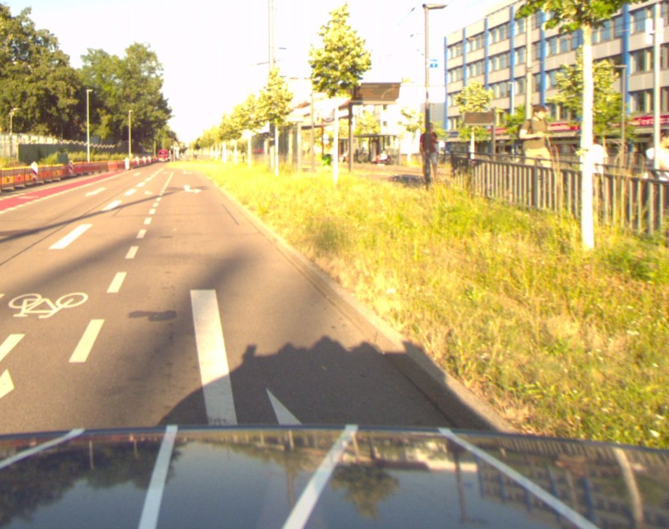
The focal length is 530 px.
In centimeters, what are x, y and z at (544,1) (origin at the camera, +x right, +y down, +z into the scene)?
(214, -280, 614)

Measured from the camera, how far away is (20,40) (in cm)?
5781

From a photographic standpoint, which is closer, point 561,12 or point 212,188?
point 561,12

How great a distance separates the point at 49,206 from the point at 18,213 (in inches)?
74.4

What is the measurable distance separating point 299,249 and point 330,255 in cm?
66

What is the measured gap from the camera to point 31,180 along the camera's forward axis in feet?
87.9

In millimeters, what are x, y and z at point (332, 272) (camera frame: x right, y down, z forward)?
(-99, 93, 6782)

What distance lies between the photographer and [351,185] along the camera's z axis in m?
16.2

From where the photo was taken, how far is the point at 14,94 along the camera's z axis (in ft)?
177

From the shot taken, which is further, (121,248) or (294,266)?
(121,248)

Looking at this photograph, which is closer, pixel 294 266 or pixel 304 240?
pixel 294 266

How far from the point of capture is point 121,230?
1080cm

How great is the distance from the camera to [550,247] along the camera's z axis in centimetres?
758

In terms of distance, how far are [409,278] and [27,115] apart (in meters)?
66.5

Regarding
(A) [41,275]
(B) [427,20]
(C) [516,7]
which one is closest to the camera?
(C) [516,7]

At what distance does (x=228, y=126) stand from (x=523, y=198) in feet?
120

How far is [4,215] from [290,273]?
430 inches

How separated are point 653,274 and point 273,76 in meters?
21.0

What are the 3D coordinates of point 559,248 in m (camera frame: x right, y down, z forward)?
(2.58, -0.28, 7.75)

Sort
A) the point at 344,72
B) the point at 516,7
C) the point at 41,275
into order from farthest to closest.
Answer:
the point at 344,72 → the point at 41,275 → the point at 516,7

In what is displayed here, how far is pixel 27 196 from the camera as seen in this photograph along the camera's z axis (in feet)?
64.4

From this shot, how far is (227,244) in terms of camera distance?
9.51 metres

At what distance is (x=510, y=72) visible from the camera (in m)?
65.9
